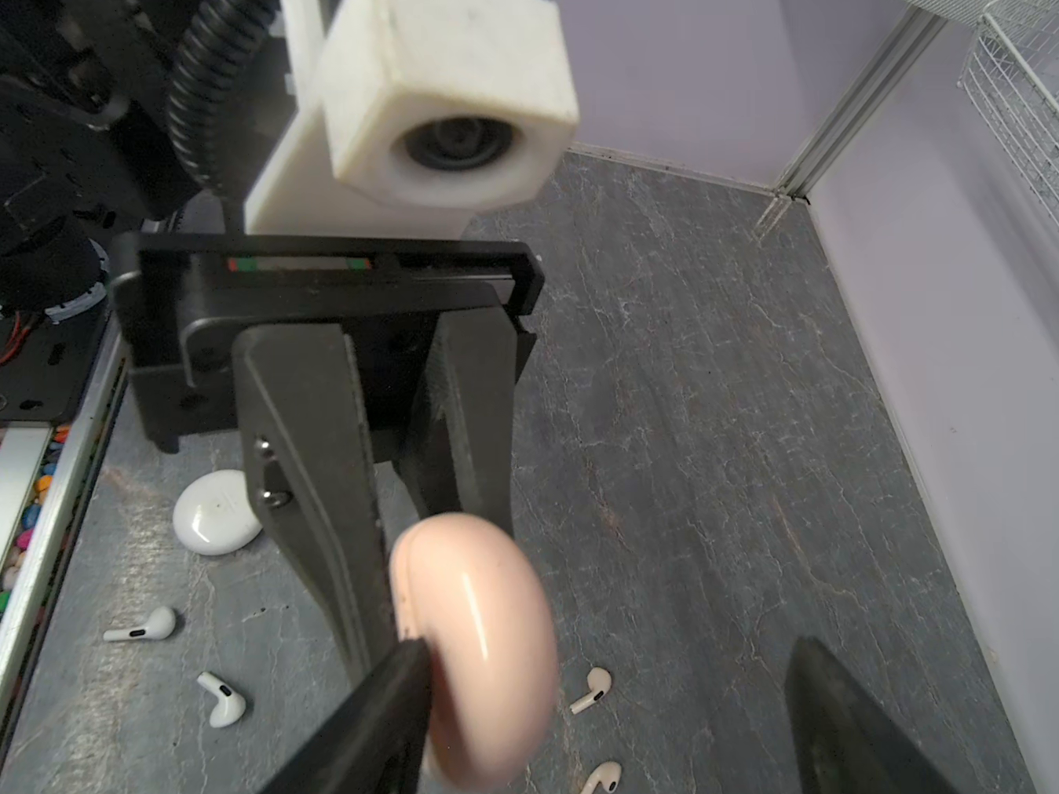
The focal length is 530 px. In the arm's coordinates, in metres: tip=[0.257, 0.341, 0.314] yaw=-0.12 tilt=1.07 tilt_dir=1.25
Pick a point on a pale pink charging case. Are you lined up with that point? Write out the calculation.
Pale pink charging case: pixel (466, 589)
Spot straight below the gripper: (436, 708)
Error right in the picture ≈ -0.025 m (measured parallel to the ground, though from here the point appears right of the landing spot)
Error up in the picture ≈ 0.012 m
Picture right, in the arm's axes = (cos(yaw), sin(yaw)) = (cos(-0.12), sin(-0.12)) = (0.993, -0.120)
Picture up, in the arm's axes = (-sin(yaw), cos(yaw)) = (0.120, 0.993)
Move = error right * picture right + error up * picture up = -0.025 * (0.993, -0.120) + 0.012 * (0.120, 0.993) = (-0.023, 0.015) m
New position = tip + move = (0.257, 0.341) + (-0.023, 0.015) = (0.234, 0.356) m
Distance to move = sqrt((-0.023)^2 + 0.015^2) = 0.027 m
Lined up (within 0.02 m)? 0.027 >= 0.02, so no
